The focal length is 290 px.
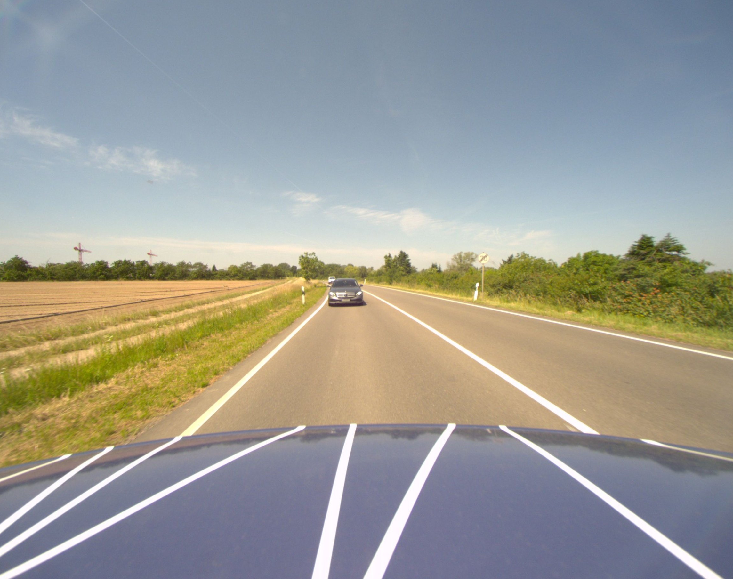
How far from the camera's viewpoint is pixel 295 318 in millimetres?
11945

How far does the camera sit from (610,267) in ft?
172

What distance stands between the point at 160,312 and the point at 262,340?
8389 mm

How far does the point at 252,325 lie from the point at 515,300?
1391 centimetres

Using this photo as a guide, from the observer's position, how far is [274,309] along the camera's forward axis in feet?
50.0

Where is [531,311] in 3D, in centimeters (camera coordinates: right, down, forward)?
(706, 92, 1297)

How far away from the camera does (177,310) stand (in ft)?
46.9

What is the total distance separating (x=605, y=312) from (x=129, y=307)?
75.7ft

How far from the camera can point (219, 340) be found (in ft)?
27.4

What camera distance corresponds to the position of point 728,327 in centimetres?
878

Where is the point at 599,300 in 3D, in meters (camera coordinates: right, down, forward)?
(9.97, 0.46, 13.06)

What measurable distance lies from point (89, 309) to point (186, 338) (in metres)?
12.5

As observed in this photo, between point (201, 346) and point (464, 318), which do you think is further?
point (464, 318)

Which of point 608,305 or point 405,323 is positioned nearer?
point 405,323

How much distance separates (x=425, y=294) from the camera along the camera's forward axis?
24.5 m

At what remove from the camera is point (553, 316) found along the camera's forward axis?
1160 cm

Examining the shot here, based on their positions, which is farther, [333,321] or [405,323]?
[333,321]

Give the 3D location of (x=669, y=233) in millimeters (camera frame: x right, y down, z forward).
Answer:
(44298, -8253, 44700)

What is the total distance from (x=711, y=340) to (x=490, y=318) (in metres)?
5.14

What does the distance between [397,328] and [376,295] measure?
1570cm

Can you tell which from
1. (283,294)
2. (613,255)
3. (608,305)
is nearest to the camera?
(608,305)

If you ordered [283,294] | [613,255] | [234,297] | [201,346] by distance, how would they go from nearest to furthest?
[201,346] < [283,294] < [234,297] < [613,255]

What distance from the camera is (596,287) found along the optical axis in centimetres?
1349
